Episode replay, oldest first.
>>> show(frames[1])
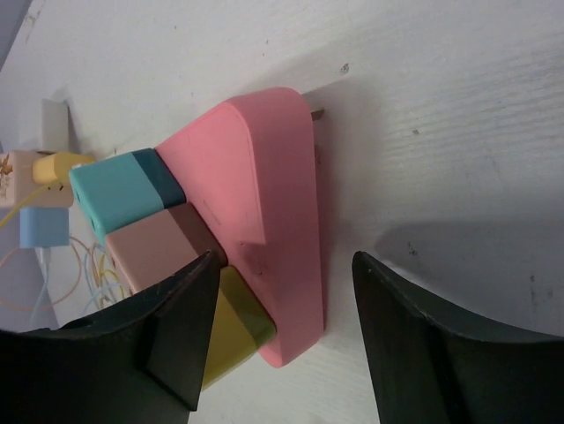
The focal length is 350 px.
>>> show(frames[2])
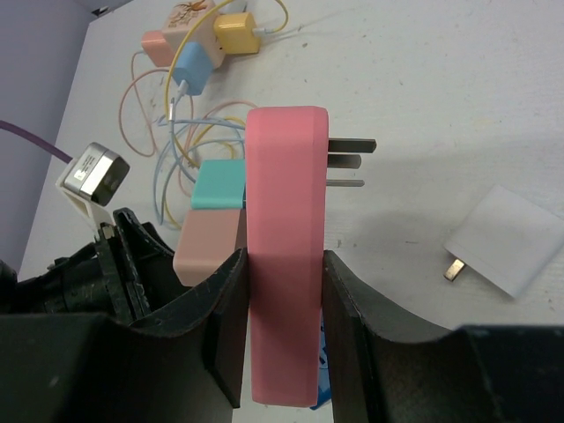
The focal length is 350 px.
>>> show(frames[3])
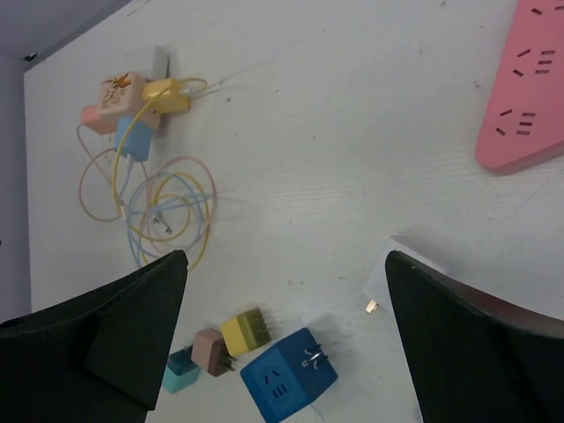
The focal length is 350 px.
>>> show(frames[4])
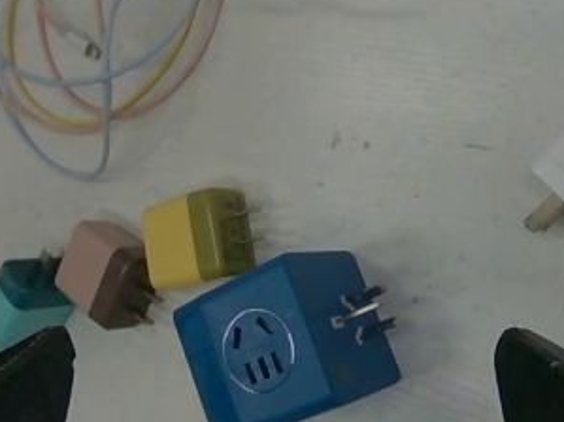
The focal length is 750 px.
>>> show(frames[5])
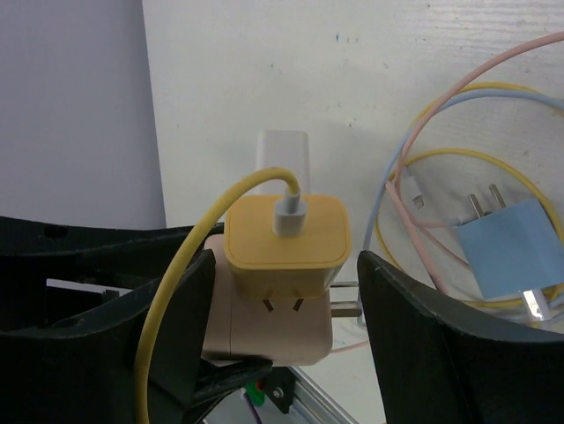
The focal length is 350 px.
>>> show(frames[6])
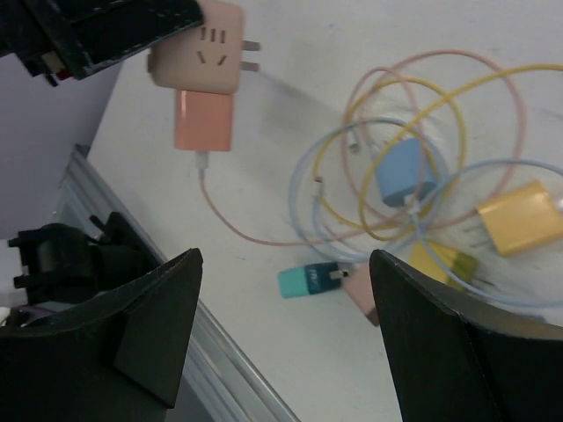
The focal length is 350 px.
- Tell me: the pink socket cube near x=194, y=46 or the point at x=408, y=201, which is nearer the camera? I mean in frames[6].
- the pink socket cube near x=194, y=46
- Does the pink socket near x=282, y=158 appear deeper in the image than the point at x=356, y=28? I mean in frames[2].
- no
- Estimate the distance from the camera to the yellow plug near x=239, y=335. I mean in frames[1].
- 14.9 cm
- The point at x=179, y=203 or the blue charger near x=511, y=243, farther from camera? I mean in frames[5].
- the point at x=179, y=203
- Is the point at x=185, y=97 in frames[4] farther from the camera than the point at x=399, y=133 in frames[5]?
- yes
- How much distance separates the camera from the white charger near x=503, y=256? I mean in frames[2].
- 21.6 cm
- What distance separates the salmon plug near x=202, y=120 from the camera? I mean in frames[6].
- 24.4 cm
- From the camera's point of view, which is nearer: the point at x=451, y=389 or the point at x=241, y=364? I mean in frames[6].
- the point at x=451, y=389
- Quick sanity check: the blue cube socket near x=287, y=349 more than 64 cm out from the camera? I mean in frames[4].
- no
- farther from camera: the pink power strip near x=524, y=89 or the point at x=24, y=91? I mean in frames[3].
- the point at x=24, y=91
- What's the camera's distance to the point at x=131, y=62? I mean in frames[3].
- 46.5 cm
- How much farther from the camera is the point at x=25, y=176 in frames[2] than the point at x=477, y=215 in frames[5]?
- 46.4 cm
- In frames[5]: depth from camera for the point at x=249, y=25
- 31.7 cm
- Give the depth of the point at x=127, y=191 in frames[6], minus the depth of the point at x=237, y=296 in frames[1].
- 38.5 cm
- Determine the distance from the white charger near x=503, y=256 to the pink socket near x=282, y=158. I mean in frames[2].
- 17.2 cm
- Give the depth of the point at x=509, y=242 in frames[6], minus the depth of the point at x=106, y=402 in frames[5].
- 16.7 cm
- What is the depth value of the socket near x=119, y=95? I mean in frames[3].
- 42.1 cm
